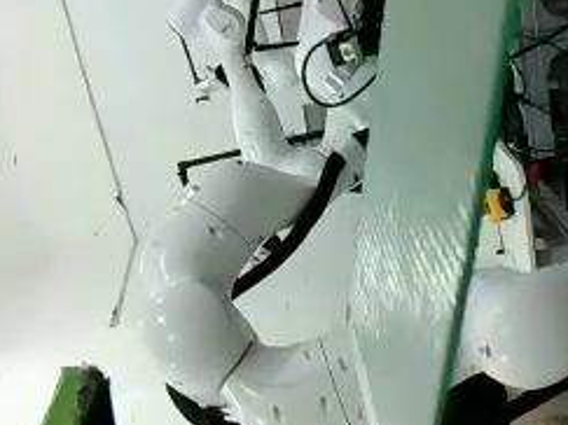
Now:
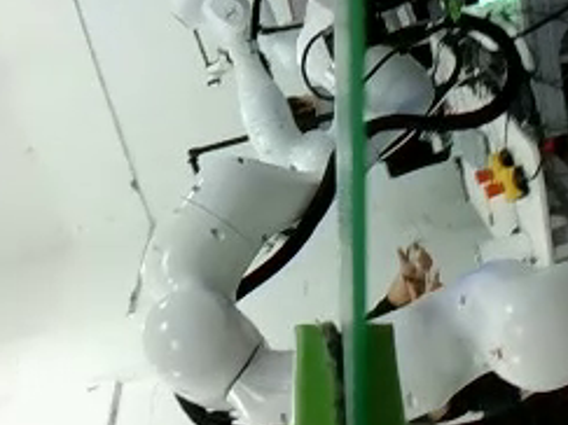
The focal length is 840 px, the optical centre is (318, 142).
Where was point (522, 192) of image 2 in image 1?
[507, 213]
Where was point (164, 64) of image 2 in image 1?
[154, 79]
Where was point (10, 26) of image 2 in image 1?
[2, 36]
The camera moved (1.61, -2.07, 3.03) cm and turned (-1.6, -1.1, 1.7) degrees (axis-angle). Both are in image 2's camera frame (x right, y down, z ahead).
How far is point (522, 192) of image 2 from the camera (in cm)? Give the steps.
In image 1: (507, 213)
Lens distortion: small
With the camera's turn undone = (507, 213) rotated by (1.6, 1.1, -1.7) degrees = (525, 184)
Parallax in y = 184 - 192 = -8 px, too small to triangulate
Depth ≈ 208.8 cm
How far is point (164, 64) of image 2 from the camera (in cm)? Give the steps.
In image 1: (154, 79)
Lens distortion: small
With the camera's turn undone = (154, 79) rotated by (1.6, 1.1, -1.7) degrees = (168, 60)
Parallax in x = 168 - 164 = 4 px, too small to triangulate
Depth ≈ 504.2 cm
